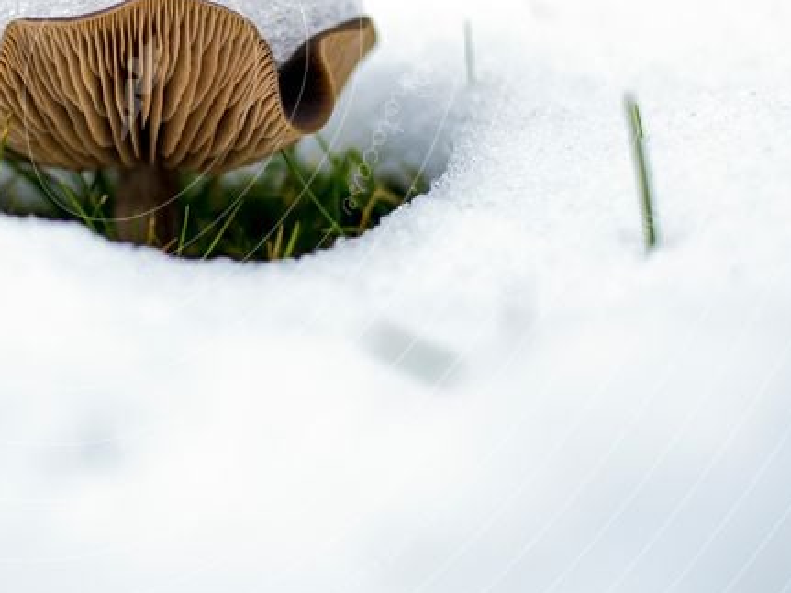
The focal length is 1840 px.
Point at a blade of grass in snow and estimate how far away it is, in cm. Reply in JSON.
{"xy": [641, 173], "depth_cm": 20.1}
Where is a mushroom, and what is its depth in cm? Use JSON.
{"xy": [153, 46], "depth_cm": 20.5}
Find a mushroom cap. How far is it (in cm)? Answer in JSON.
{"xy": [138, 85], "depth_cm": 21.1}
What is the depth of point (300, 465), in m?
0.183
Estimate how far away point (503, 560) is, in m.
0.177
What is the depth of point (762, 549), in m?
0.177
